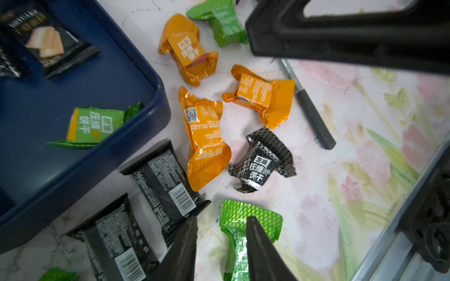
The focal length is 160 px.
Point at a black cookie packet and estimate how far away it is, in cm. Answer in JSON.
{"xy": [268, 156], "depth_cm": 17.3}
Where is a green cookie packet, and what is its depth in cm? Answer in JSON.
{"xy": [216, 11], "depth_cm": 20.2}
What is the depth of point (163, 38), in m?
0.18
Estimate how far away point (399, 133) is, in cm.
24.4
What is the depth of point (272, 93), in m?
0.20
